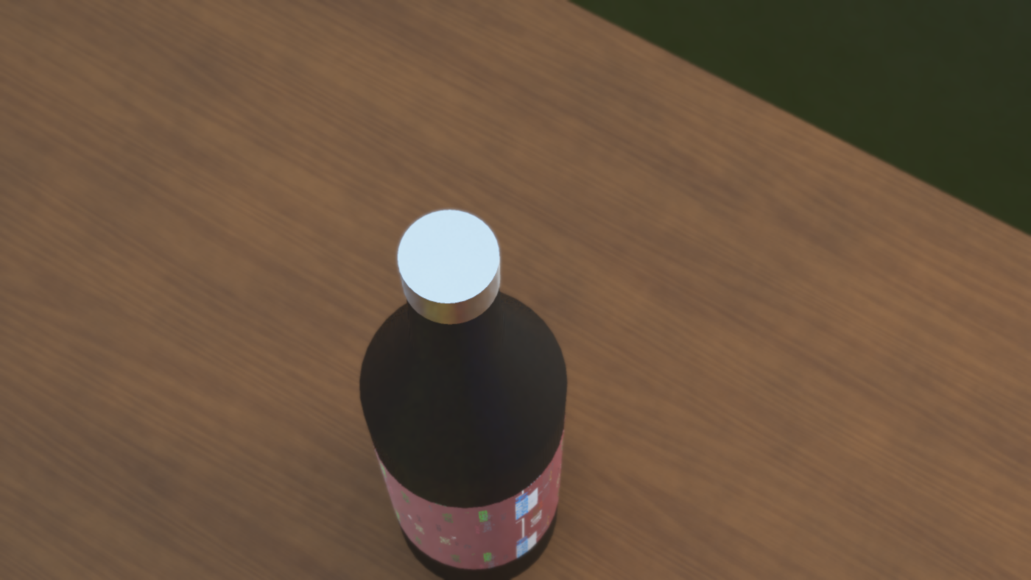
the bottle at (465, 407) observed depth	51.0 cm
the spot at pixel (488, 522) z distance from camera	59.7 cm
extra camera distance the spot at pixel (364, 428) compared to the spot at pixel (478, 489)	19.3 cm
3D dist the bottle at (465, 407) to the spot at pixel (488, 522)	10.2 cm
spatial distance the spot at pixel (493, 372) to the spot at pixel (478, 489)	6.2 cm
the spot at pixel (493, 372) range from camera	50.4 cm
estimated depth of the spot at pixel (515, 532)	62.8 cm
